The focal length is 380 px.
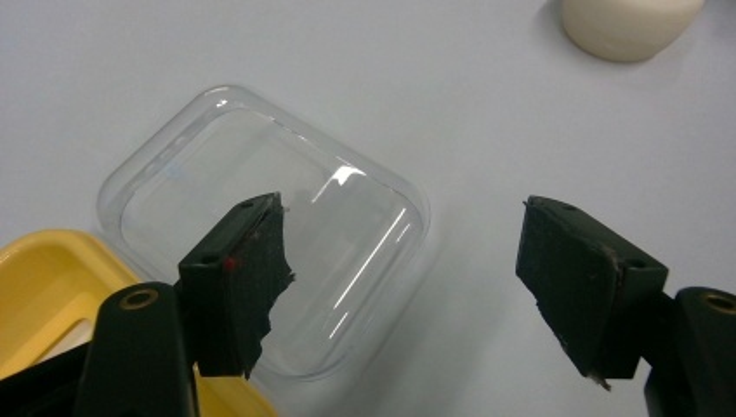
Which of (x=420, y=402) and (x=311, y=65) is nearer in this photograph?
(x=420, y=402)

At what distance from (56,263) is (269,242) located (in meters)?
0.112

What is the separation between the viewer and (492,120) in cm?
20.0

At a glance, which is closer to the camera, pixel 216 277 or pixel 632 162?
pixel 216 277

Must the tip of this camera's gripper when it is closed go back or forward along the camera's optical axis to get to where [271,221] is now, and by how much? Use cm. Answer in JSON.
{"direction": "back", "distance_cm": 2.3}

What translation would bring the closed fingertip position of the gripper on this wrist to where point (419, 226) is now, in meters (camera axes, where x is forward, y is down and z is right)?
(0.062, 0.001, 0.014)

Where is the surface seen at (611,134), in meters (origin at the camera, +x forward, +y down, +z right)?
(0.195, -0.039, 0.127)

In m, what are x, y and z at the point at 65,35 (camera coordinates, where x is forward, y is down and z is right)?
(0.234, -0.108, -0.189)

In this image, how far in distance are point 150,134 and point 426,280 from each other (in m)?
0.163

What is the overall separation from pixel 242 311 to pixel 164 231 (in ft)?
0.412

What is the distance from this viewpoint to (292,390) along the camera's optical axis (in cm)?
14.7

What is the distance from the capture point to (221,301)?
69 mm

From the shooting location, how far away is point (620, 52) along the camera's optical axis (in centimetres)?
20.8

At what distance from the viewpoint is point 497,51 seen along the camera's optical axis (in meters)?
0.221

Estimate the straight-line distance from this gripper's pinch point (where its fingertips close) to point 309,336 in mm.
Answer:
71

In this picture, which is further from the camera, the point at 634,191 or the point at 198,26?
the point at 198,26

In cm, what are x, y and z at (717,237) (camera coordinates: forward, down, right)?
(17.1, 1.3, 15.9)

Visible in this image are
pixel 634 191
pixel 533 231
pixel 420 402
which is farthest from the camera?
pixel 634 191

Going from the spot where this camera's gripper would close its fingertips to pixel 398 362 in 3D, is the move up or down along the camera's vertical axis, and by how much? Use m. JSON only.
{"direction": "down", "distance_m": 0.054}

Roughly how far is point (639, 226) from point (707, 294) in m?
0.128

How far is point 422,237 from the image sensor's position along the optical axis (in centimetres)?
17.3

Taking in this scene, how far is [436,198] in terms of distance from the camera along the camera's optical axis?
0.181 meters

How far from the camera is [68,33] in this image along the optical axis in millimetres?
234

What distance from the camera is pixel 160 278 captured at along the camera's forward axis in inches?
6.56

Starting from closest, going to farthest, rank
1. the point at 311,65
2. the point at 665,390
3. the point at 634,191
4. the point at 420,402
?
the point at 665,390, the point at 420,402, the point at 634,191, the point at 311,65

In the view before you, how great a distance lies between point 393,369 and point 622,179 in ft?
0.470

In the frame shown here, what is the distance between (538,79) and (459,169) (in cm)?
7.8
